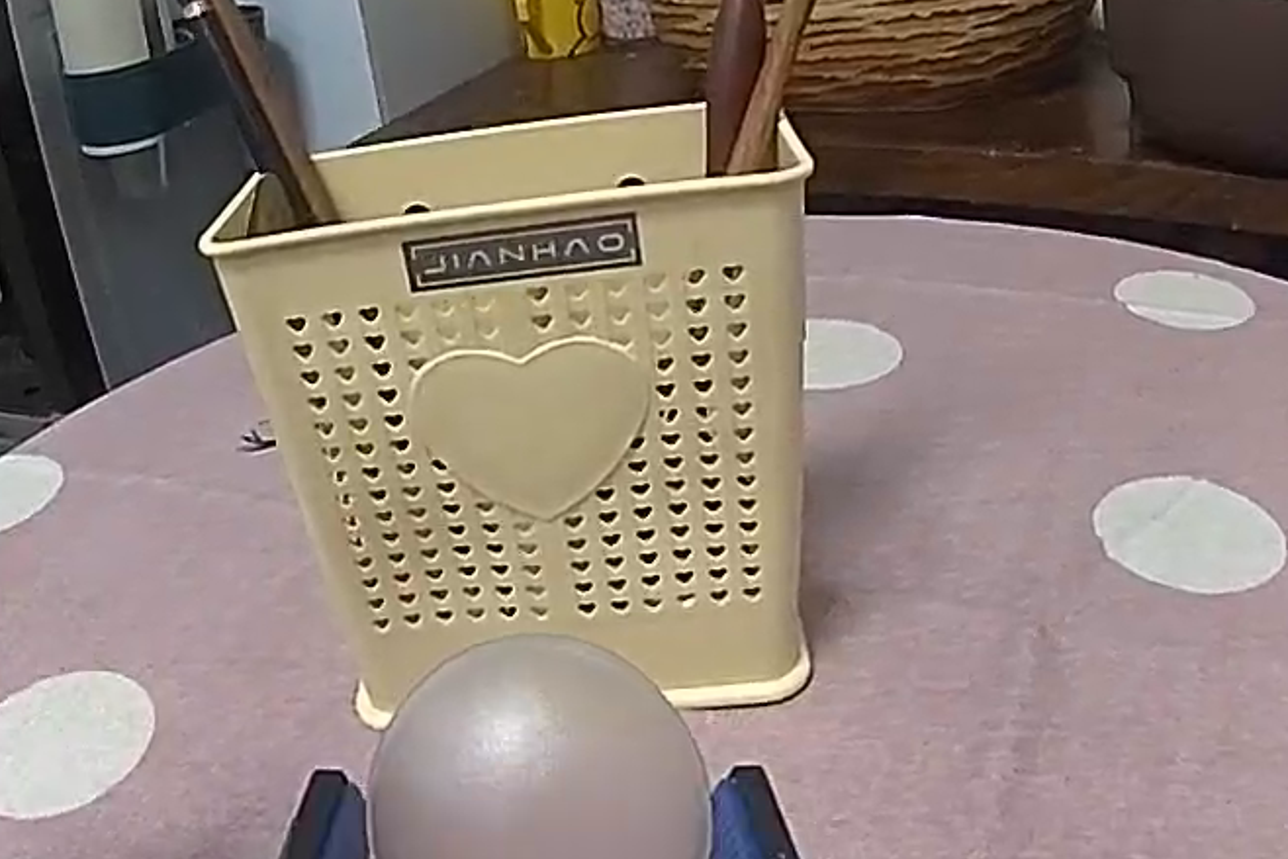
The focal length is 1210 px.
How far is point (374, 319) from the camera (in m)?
0.28
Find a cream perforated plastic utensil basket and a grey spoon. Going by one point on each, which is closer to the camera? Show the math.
Cream perforated plastic utensil basket: pixel (537, 451), depth ≈ 29.4 cm
Grey spoon: pixel (541, 832), depth ≈ 12.0 cm
Compare the depths: 12.0 < 29.4
Closer to the camera: grey spoon
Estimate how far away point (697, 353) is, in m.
0.28
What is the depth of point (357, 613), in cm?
32.9
